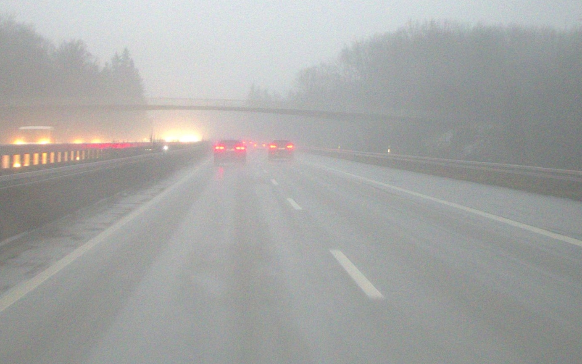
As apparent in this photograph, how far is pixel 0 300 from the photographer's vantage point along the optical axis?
1283cm

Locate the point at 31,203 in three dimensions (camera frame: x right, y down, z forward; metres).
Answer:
(-4.04, 0.34, 22.39)

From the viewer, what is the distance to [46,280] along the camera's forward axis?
1518 cm

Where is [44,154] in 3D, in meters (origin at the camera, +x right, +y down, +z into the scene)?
(-5.24, -0.57, 30.47)

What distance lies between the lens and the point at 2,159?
25068 millimetres

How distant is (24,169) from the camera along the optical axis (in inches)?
1102

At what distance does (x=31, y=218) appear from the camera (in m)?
21.7

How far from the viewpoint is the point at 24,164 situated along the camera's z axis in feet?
91.2

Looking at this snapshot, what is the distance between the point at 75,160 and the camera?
35775mm

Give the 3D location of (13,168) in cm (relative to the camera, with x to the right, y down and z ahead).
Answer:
(-511, -24, 2647)

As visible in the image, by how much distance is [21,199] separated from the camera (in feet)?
73.6

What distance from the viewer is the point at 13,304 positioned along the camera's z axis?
13411 millimetres

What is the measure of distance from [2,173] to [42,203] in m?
3.23
